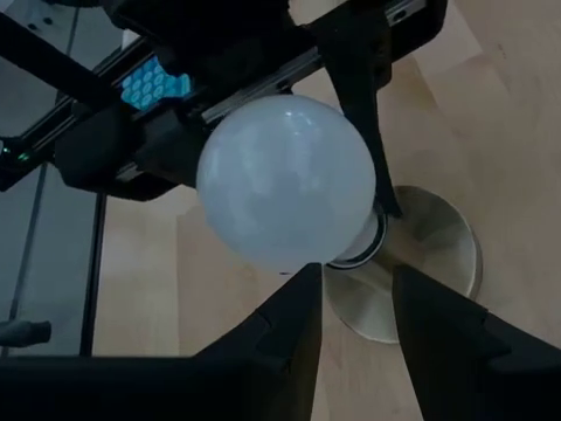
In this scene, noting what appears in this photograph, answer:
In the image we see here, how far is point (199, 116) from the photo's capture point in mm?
183

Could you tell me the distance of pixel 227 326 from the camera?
29.9 centimetres

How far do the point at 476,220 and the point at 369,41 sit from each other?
0.422ft

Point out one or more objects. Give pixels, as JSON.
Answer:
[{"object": "socket disc", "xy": [428, 263]}]

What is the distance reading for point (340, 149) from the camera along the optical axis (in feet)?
0.368

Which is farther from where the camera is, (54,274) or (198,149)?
(54,274)

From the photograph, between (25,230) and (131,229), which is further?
(25,230)

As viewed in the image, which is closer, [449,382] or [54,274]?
[449,382]

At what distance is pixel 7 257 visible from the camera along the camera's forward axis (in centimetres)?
252.4

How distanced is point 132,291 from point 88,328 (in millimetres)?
70

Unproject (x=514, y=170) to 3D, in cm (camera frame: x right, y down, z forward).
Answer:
(14.1, -2.4, 21.5)

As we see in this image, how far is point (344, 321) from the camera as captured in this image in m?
0.241

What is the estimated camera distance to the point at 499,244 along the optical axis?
206 mm

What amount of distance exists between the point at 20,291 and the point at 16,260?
0.256 m

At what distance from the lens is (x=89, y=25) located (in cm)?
338.6

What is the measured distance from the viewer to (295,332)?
0.218 ft

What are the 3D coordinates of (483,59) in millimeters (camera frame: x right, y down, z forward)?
(142, -106, 253)

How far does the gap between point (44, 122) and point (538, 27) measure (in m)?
0.662
